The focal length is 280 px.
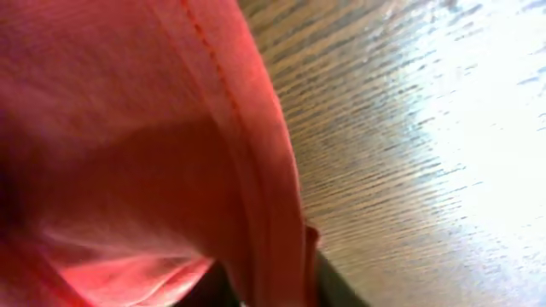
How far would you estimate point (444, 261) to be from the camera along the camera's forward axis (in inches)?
3.97

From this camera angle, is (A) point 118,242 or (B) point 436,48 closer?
(B) point 436,48

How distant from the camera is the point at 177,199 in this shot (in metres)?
0.078

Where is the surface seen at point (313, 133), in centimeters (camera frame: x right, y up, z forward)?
(1.0, 0.5, 6.6)

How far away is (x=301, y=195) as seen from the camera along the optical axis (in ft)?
0.262

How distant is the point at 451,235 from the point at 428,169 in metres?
0.035

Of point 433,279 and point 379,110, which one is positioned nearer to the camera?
point 379,110

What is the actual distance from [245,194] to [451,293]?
0.106 meters

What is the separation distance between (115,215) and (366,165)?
7.3cm

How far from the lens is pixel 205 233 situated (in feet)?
0.270

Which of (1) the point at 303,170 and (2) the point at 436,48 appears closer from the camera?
(2) the point at 436,48

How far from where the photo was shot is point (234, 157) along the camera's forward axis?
0.229 ft

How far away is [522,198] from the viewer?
0.078 meters

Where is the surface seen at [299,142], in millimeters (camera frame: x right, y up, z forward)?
(7, 2, 68)

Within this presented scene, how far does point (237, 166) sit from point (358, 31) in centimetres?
4.1

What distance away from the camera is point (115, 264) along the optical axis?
0.099 m

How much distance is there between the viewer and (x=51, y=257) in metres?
0.097

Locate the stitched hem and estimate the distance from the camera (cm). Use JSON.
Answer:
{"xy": [257, 177], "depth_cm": 7.3}
